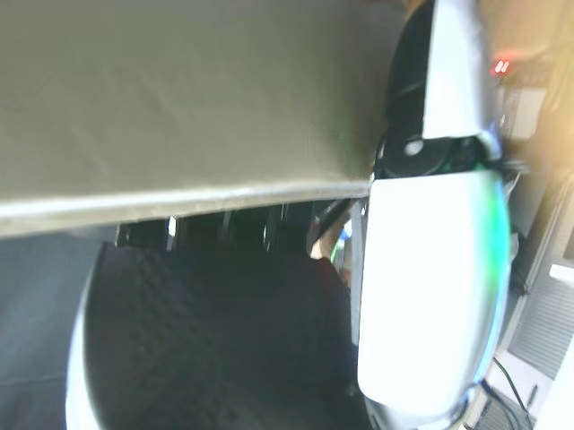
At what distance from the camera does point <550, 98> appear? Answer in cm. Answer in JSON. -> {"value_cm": 52.2}
